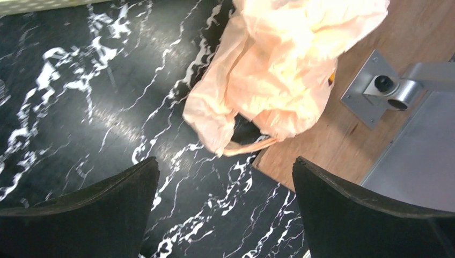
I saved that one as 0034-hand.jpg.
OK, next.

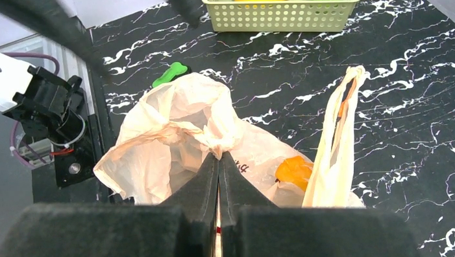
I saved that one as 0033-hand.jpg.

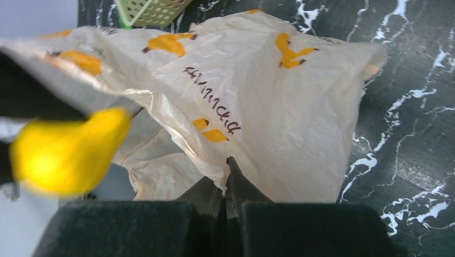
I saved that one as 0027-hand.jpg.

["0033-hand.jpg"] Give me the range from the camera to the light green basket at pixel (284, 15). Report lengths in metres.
Approx. 0.543 m

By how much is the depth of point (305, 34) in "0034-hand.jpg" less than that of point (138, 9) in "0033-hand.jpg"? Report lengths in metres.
0.500 m

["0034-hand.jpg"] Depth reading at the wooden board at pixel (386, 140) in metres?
Approx. 0.441 m

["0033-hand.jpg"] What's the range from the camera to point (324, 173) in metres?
Approx. 0.261 m

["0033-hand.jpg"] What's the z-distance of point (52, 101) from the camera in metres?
Approx. 0.403 m

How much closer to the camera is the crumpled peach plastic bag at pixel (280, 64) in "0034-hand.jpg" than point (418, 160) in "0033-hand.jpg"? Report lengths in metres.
0.262 m

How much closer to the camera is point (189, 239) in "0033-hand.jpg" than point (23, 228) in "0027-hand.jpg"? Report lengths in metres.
1.531 m

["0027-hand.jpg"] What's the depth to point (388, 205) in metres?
Approx. 0.302 m

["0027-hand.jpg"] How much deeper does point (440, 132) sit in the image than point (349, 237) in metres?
Approx. 0.229 m

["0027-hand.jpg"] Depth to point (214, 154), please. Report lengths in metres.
Approx. 0.117 m

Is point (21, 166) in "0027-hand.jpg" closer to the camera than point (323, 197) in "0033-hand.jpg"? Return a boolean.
True

